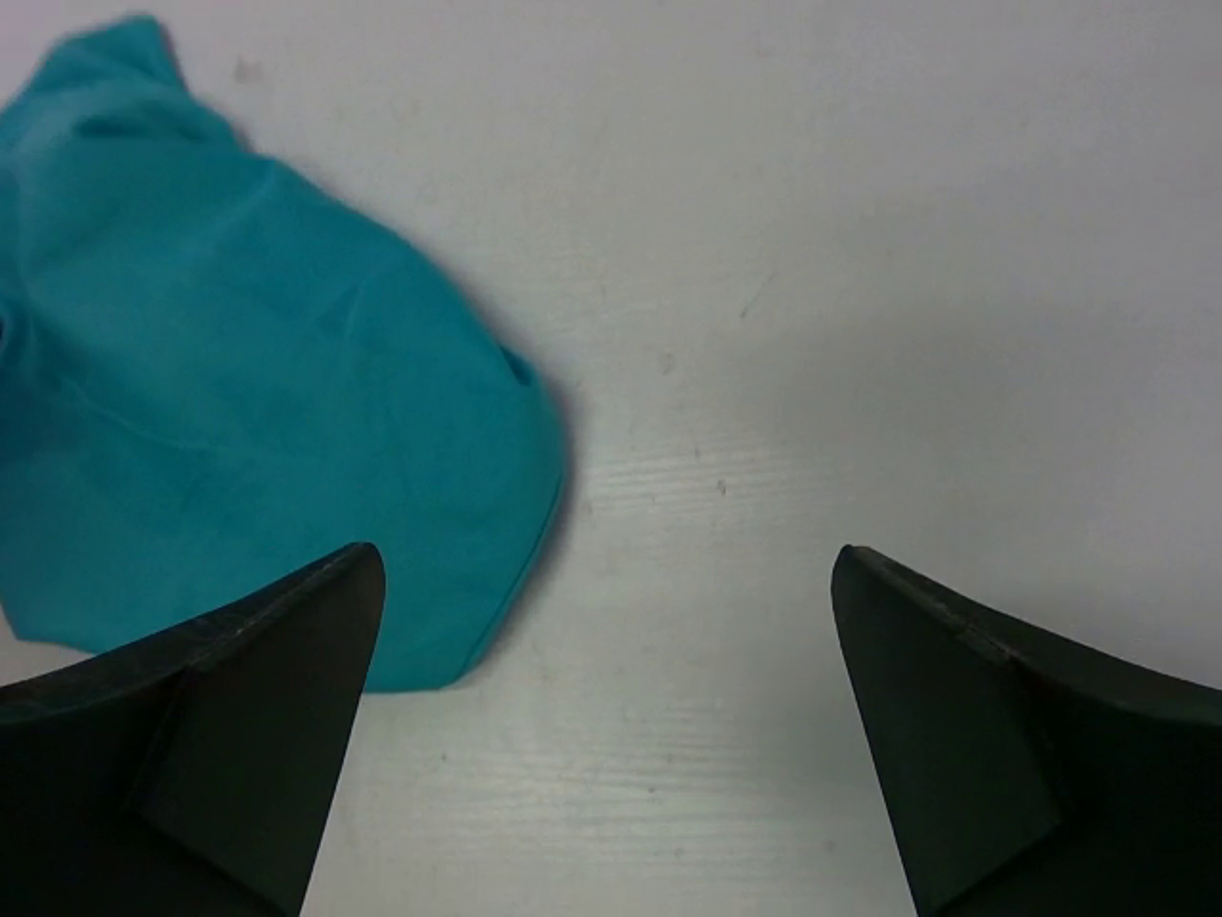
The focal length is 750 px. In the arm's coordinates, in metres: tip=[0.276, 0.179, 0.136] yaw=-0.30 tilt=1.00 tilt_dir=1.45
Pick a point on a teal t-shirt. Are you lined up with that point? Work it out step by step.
Teal t-shirt: at (249, 363)
Going straight down, the gripper lands at: (694, 545)
Offset right in the picture ≈ -0.162 m
Offset up in the picture ≈ 0.067 m
Picture right, in the arm's axes = (cos(yaw), sin(yaw)) = (cos(-0.30), sin(-0.30)) = (0.955, -0.296)
Picture up, in the arm's axes = (-sin(yaw), cos(yaw)) = (0.296, 0.955)
Move = offset right × picture right + offset up × picture up = -0.162 × (0.955, -0.296) + 0.067 × (0.296, 0.955) = (-0.135, 0.112) m
New position = tip + move = (0.276, 0.179) + (-0.135, 0.112) = (0.141, 0.291) m
Length of the move = √((-0.135)² + 0.112²) = 0.175 m
Lined up (within 0.02 m)? 0.175 ≥ 0.02, so no
